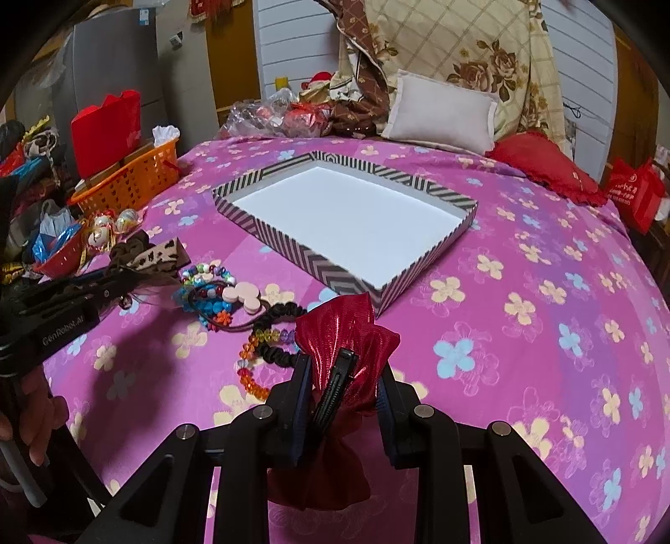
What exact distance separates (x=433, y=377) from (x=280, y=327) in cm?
13.1

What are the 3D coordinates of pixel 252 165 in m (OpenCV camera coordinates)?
(-0.202, -0.315, 0.536)

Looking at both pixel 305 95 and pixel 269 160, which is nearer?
pixel 269 160

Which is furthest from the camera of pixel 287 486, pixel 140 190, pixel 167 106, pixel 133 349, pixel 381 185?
pixel 167 106

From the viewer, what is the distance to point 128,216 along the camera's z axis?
13.97 inches

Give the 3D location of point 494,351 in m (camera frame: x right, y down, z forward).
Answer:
(0.133, 0.046, 0.186)

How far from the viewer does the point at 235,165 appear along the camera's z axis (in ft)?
1.815

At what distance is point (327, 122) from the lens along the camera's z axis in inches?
32.11

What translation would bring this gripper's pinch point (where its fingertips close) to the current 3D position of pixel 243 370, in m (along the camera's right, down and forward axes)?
(-0.071, 0.018, 0.050)

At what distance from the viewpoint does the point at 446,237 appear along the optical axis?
0.770 feet

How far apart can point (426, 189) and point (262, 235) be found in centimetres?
24.0

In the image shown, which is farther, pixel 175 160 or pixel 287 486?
pixel 175 160

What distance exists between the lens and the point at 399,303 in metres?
0.228

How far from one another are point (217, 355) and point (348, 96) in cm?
102.6

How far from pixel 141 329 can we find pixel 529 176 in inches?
33.62

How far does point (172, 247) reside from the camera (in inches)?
6.33

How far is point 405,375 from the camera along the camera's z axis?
0.593 ft

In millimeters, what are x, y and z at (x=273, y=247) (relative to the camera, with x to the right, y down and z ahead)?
(-73, -58, 285)

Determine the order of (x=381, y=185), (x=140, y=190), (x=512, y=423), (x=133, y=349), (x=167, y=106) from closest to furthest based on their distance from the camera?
(x=512, y=423) < (x=133, y=349) < (x=381, y=185) < (x=140, y=190) < (x=167, y=106)

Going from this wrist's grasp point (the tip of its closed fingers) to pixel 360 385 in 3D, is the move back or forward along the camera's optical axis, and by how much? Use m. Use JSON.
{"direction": "back", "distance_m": 0.027}

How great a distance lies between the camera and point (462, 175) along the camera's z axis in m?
0.455

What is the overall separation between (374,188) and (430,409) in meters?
0.381

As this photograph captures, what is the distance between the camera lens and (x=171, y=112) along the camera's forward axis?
1139 millimetres

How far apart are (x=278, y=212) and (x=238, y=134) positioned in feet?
2.269

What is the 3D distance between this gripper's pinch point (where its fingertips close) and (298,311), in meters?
0.086

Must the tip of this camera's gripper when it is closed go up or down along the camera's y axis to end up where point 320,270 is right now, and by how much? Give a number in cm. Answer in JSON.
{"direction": "up", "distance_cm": 6.1}

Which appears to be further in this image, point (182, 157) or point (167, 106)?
point (167, 106)
